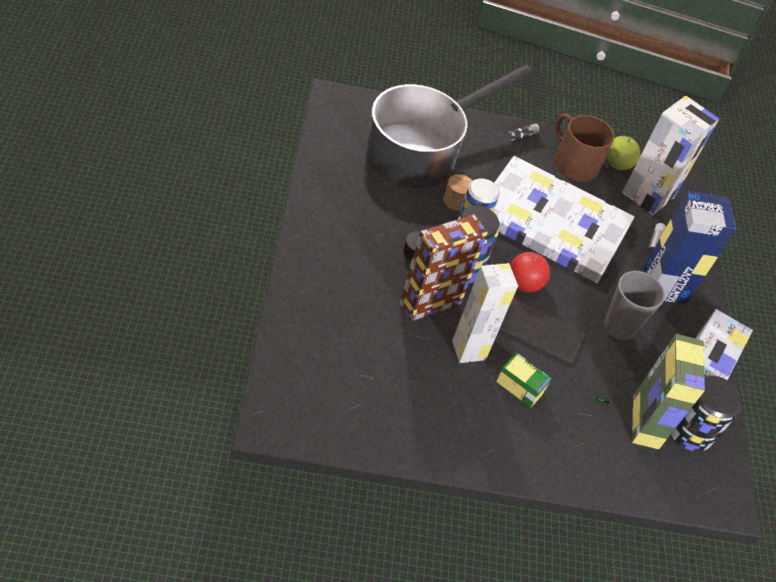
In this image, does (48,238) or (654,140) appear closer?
(654,140)

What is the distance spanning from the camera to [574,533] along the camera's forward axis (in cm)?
221.9

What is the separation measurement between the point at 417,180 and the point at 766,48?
2.273 meters

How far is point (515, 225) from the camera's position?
1.727m

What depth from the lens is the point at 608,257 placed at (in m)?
1.717

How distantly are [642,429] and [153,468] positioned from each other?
3.680 feet

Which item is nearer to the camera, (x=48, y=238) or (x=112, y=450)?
(x=112, y=450)

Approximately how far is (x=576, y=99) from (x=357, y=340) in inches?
73.44

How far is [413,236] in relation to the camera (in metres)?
1.664

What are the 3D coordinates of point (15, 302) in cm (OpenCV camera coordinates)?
(-88.2, 2.6, 234.7)

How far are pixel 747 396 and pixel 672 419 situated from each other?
3.936ft

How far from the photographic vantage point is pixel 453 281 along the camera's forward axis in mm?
1557

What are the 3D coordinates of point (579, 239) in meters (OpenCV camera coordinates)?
(0.334, -0.091, 1.732)

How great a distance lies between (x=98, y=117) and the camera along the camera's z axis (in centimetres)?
276.0

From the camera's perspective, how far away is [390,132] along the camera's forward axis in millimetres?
1847

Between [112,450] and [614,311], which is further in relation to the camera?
[112,450]

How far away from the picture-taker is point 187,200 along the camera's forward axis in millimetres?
2629
